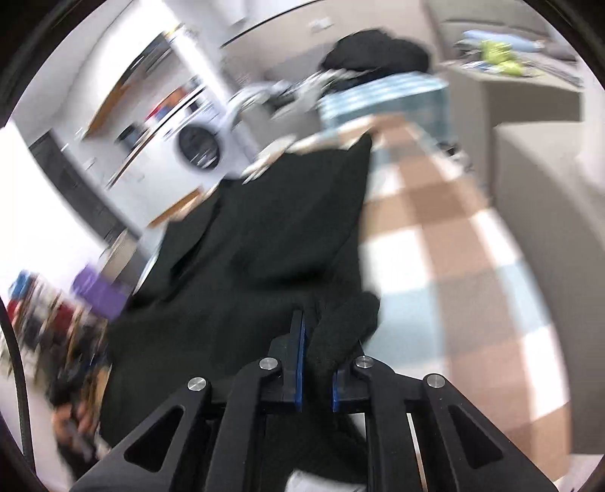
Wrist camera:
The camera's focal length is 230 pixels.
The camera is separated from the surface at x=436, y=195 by 8.8 inches.
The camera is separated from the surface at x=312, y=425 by 5.0 inches.
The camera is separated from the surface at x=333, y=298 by 7.4 inches.
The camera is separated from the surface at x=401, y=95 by 29.0 inches.
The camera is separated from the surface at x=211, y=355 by 8.2 inches.
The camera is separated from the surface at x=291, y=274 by 9.1 inches.
